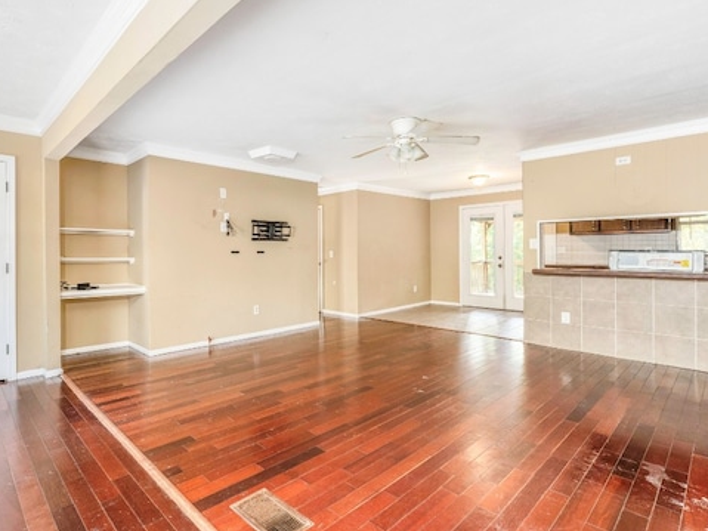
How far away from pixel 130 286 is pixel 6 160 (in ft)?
6.04

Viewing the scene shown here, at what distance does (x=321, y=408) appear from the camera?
123 inches

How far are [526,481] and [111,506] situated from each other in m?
2.13

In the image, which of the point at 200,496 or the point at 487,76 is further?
the point at 487,76

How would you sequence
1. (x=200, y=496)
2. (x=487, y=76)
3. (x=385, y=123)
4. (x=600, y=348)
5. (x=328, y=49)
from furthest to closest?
1. (x=600, y=348)
2. (x=385, y=123)
3. (x=487, y=76)
4. (x=328, y=49)
5. (x=200, y=496)

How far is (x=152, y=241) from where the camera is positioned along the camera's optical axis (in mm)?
4523

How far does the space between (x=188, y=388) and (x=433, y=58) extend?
10.9 feet

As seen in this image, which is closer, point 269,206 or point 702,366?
point 702,366

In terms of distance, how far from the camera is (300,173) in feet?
20.3

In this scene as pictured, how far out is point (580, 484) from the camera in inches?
88.3

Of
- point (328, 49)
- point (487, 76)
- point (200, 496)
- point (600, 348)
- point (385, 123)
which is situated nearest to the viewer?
point (200, 496)

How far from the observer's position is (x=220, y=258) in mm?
5206

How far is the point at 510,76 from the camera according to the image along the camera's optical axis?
10.2 ft

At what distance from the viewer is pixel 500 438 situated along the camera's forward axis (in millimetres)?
2724

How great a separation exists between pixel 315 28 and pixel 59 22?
1.46 m

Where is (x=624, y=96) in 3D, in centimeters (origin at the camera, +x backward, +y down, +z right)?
(-366, -143, 225)

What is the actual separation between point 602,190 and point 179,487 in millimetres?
5246

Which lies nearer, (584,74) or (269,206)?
(584,74)

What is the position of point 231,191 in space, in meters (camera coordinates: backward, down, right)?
(-5.31, -1.01, -1.70)

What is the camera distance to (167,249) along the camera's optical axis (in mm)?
4666

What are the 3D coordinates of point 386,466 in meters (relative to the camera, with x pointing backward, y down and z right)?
(-2.33, 1.15, 0.17)

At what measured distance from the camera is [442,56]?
2.77 m

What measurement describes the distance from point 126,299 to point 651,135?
253 inches
